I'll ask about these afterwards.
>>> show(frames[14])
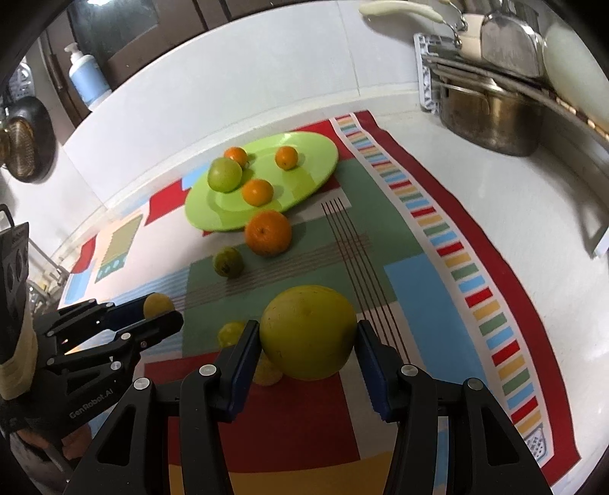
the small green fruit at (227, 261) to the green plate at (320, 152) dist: 18.9 centimeters.
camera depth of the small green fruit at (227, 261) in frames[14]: 20.0 centimeters.
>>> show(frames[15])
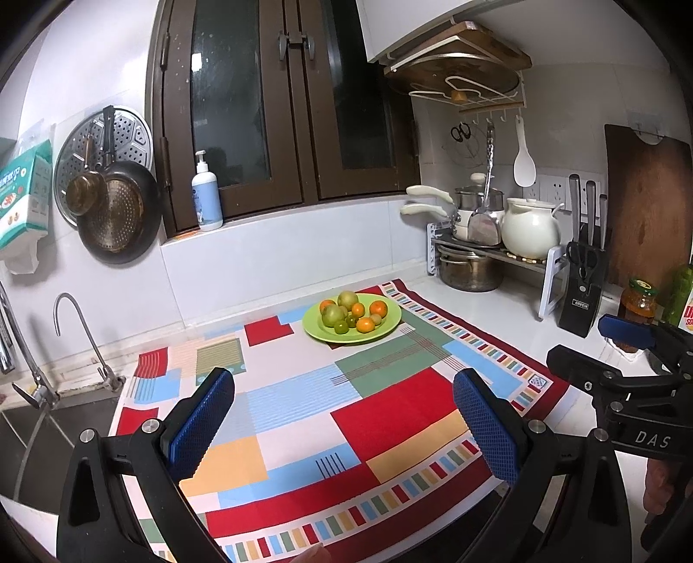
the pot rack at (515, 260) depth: 51.6 centimeters.
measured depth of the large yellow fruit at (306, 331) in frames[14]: 9.7 centimeters.
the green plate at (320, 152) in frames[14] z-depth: 28.7 centimeters.
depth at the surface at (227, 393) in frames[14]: 6.9 centimeters.
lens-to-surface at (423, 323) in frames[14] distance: 14.7 centimeters.
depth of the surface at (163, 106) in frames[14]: 28.1 centimeters.
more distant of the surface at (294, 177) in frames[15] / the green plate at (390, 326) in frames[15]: The surface at (294, 177) in frames[15].
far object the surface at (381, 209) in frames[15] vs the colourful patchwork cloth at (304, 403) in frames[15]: The surface at (381, 209) in frames[15].
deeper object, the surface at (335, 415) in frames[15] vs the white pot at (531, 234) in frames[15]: The white pot at (531, 234) in frames[15].
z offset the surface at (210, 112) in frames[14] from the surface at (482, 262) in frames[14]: 16.1 centimeters.
